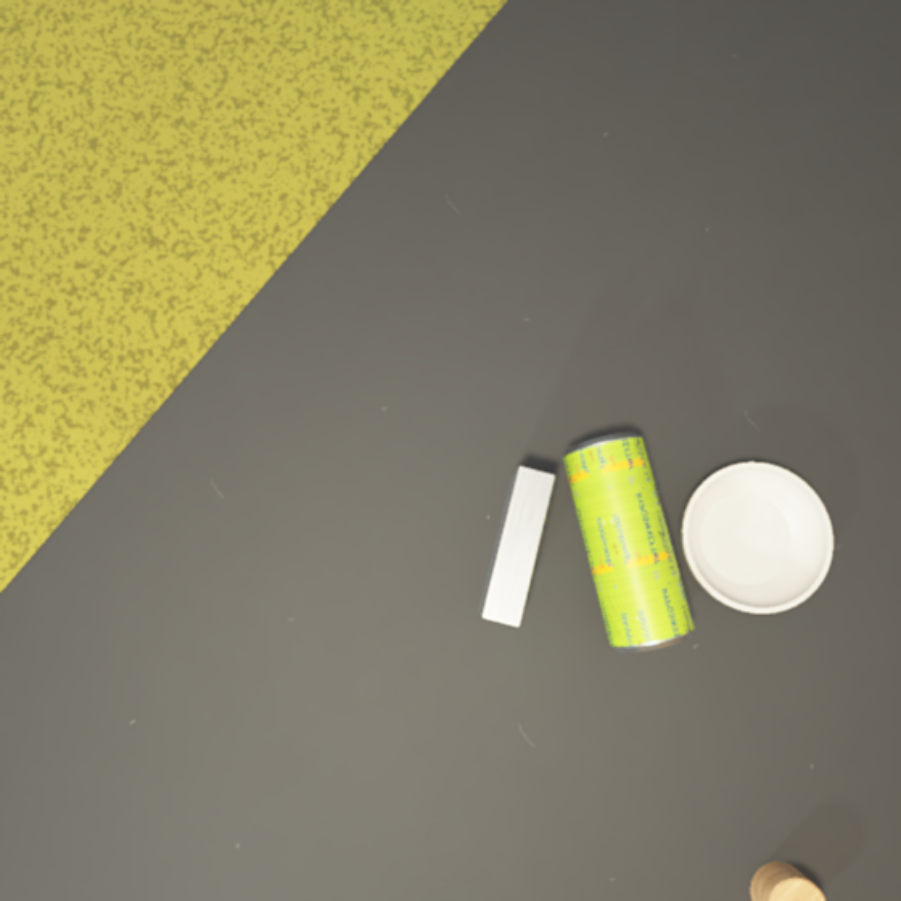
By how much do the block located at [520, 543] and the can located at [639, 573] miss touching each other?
0.6in
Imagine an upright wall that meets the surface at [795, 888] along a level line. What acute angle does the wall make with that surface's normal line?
2°
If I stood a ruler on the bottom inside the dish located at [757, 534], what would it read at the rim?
0.8in
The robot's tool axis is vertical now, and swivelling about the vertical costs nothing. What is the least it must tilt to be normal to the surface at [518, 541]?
0°
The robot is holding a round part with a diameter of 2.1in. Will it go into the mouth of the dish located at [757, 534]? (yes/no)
Yes
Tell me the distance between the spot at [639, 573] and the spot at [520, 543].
3.0in
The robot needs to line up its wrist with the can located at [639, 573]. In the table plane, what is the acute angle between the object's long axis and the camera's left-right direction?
77°
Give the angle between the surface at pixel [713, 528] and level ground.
0°
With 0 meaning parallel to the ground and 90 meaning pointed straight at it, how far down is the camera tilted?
81°
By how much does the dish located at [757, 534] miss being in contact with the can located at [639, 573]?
0.4in
